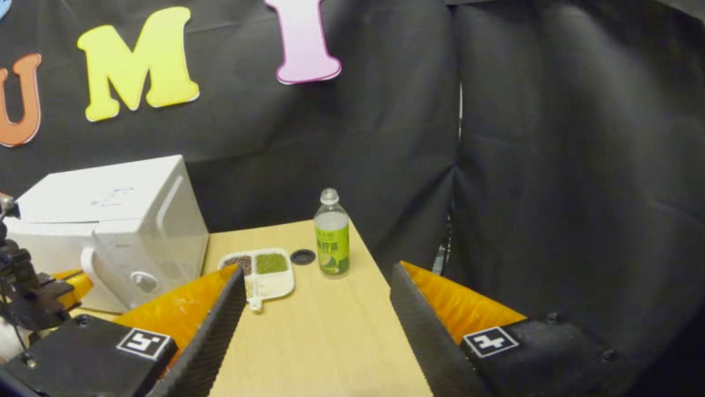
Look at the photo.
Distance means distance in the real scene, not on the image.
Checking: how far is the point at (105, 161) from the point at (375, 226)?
Approximately 886 mm.

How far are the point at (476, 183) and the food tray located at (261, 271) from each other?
Approximately 661 mm.

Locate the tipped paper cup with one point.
I can't see the tipped paper cup here.

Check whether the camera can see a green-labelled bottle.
Yes.

